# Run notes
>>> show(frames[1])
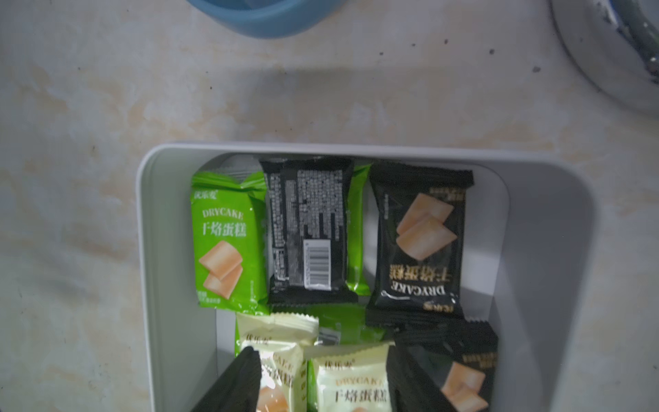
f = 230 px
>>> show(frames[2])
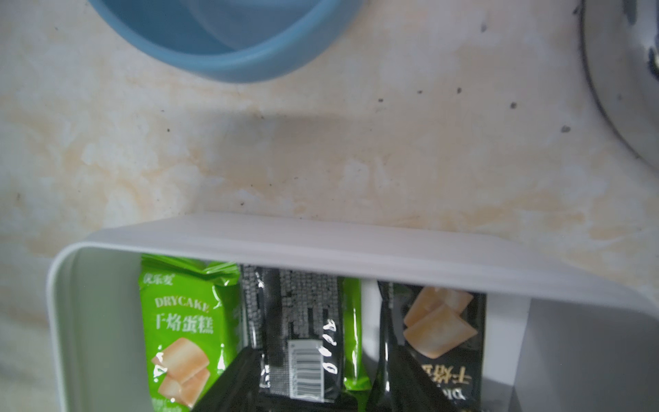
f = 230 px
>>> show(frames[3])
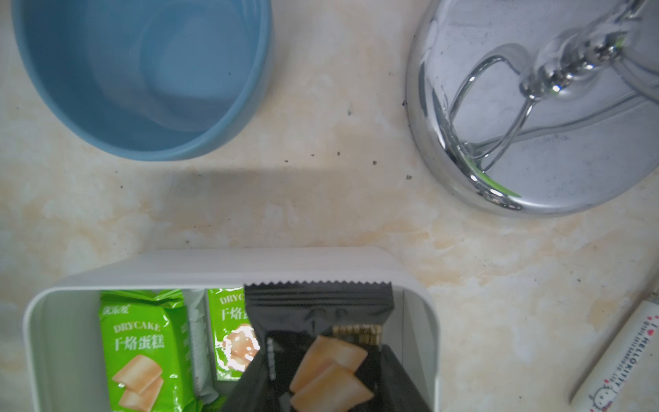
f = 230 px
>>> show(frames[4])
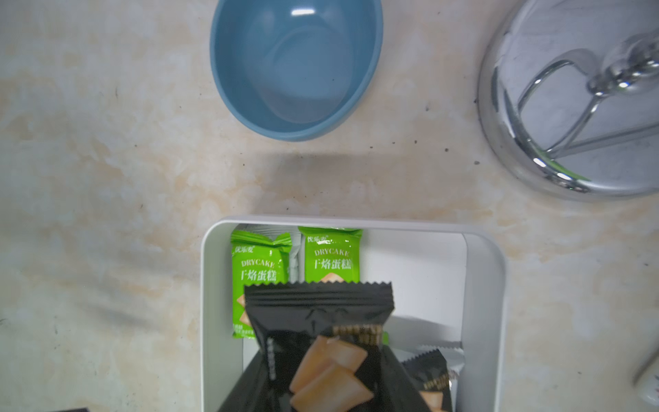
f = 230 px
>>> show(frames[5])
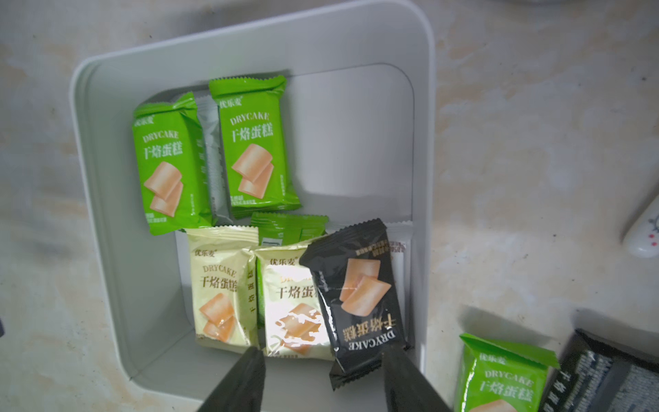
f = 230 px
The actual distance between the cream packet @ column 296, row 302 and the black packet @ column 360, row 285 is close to forty-one millimetres.
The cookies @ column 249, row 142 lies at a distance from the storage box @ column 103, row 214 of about ninety-five millimetres.
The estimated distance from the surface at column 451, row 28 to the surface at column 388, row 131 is sixty-one millimetres.
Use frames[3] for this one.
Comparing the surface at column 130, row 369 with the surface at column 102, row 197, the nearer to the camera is the surface at column 130, row 369.
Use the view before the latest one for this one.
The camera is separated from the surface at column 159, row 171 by two hundred twenty-six millimetres.
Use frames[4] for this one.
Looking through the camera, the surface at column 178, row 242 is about two hundred twenty-six millimetres away.
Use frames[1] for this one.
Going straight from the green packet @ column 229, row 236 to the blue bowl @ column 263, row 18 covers one hundred two millimetres.
